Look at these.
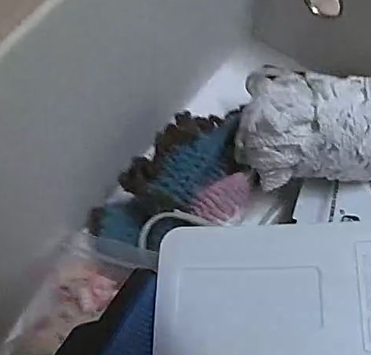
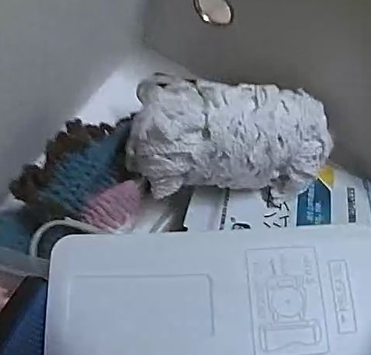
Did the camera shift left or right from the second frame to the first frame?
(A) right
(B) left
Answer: B
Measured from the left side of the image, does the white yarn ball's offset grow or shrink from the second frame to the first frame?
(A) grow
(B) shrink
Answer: A
